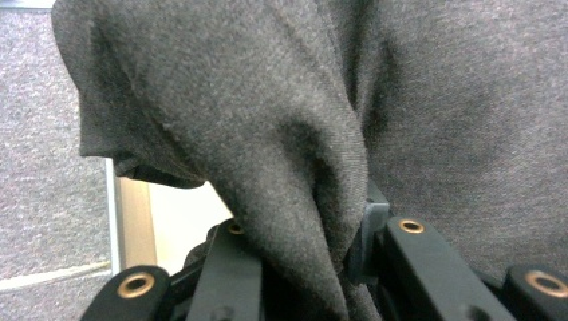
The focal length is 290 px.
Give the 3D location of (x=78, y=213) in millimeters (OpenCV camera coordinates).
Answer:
(-570, 146, 800)

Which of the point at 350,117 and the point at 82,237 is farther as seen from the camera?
the point at 82,237

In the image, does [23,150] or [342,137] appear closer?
[342,137]

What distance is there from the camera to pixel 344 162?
63 mm

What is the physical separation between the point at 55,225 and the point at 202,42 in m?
0.961

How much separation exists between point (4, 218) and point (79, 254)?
210 mm

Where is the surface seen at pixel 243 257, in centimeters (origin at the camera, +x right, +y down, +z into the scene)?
(-0.9, 2.1, 6.3)

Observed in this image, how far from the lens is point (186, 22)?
53 mm

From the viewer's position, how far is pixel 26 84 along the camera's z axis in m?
0.887

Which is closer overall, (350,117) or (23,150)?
(350,117)

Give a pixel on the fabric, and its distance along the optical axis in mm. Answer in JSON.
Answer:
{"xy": [302, 166], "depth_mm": 63}

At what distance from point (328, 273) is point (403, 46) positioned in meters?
0.076

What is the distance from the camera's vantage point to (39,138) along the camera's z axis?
33.14 inches

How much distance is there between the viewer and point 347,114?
2.52 inches

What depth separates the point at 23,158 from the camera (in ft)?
2.676

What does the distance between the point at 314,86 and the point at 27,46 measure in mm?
1256

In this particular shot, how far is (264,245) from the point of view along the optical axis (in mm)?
63

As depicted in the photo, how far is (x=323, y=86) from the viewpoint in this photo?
0.061m
